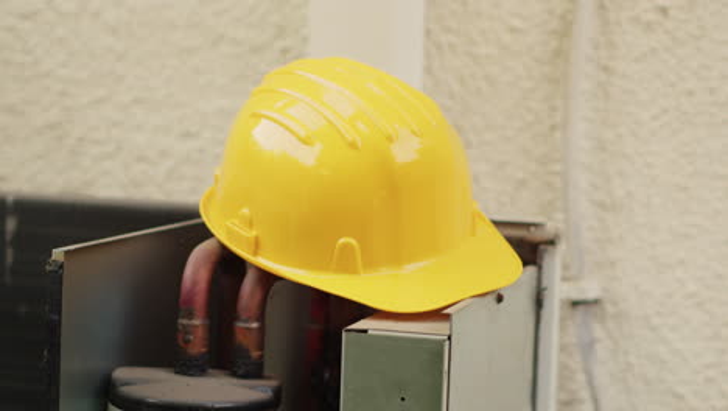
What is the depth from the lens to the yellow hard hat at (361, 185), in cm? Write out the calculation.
Edge pixels: (227, 138), (522, 264)
Physical span across the view ≈ 24.9 cm
Span in the image = √((522 - 227)² + (264 - 138)²) = 321 px
Focal length ≈ 2720 px
Distance = focal length × physical span / span in the image = 2720 × 24.9 / 321 = 211.0 cm
